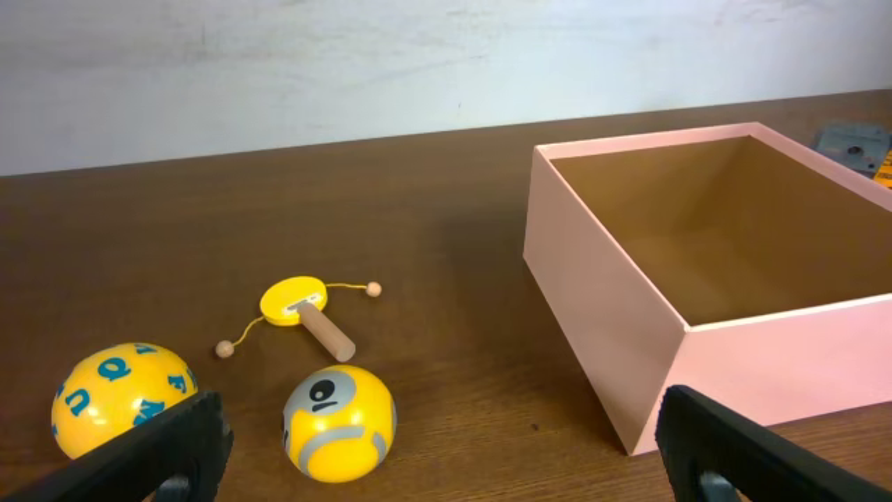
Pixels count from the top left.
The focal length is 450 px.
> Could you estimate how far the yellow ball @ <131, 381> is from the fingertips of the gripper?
205 mm
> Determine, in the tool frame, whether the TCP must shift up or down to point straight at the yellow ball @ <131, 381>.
down
